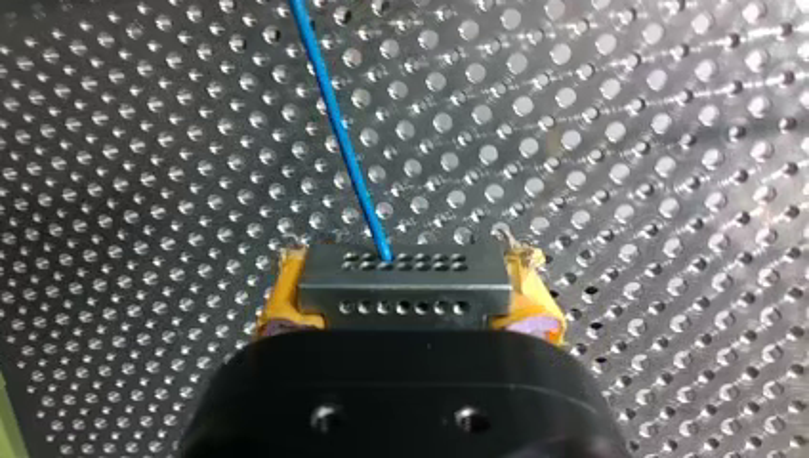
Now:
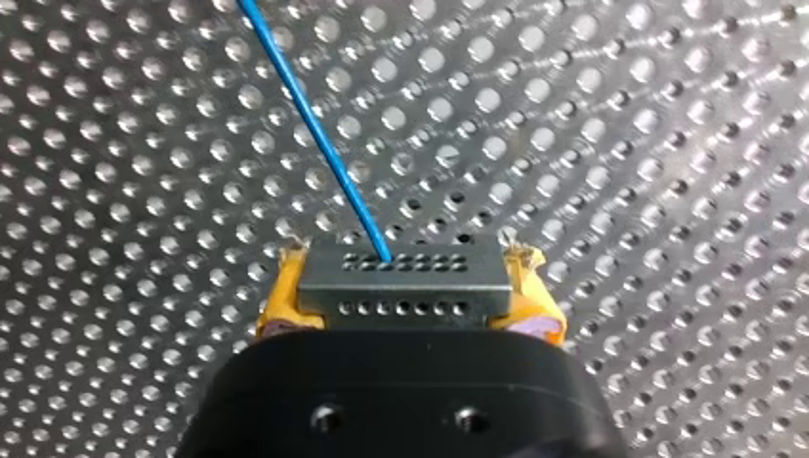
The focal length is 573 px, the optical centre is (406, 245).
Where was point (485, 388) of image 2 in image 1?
on the gripper
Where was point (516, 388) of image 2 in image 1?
on the gripper
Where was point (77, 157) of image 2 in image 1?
hidden
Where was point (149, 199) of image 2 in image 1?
hidden
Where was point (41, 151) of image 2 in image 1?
hidden
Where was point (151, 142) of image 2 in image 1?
hidden
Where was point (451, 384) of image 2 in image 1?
on the gripper
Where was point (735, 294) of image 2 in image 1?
out of view
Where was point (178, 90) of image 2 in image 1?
hidden
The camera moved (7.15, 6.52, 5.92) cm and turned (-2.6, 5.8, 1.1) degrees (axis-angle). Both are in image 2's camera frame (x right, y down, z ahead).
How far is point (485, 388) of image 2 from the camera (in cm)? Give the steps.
Match in image 1: it moves with the camera, so can't triangulate
Estimated depth ~ 7.8 cm
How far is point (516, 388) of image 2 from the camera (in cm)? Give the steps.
Match in image 1: it moves with the camera, so can't triangulate
Estimated depth ~ 7.8 cm
